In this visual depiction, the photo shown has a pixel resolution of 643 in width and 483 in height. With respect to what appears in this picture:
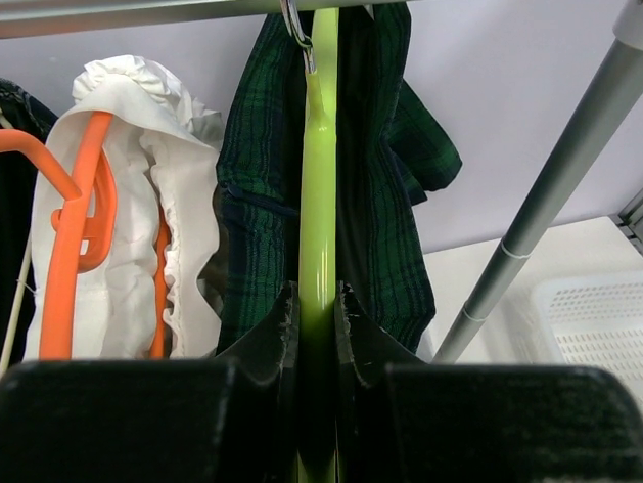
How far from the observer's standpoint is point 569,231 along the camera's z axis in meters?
0.73

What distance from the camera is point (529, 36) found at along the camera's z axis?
40.9 cm

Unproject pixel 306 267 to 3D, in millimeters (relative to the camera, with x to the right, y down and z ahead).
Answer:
(-5, 8, 128)

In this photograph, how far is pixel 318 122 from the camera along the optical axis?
0.466 feet

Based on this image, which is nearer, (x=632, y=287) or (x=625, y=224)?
(x=632, y=287)

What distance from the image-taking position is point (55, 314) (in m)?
0.15

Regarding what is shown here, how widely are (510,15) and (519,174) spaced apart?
26.5cm

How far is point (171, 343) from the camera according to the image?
0.21 meters

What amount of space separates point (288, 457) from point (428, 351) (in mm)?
542

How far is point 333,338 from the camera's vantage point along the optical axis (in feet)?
0.40

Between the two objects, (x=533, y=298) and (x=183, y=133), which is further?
(x=533, y=298)

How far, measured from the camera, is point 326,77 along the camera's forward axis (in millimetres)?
145

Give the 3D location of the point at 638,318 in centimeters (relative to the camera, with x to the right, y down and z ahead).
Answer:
(49.0, 12.0, 60.8)

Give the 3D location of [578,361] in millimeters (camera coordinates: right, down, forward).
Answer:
(377, 177, 579)

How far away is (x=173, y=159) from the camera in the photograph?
0.784ft

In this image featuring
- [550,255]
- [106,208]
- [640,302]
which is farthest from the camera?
[550,255]

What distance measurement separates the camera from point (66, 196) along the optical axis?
0.16 metres

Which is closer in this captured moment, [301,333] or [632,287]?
[301,333]

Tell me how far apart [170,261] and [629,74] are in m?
0.24

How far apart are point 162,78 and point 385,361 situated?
8.55 inches

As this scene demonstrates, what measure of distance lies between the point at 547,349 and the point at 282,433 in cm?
56.6

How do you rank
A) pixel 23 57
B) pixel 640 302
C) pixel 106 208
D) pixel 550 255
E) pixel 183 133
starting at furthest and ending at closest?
1. pixel 550 255
2. pixel 640 302
3. pixel 23 57
4. pixel 183 133
5. pixel 106 208

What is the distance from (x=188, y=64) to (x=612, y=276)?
603mm
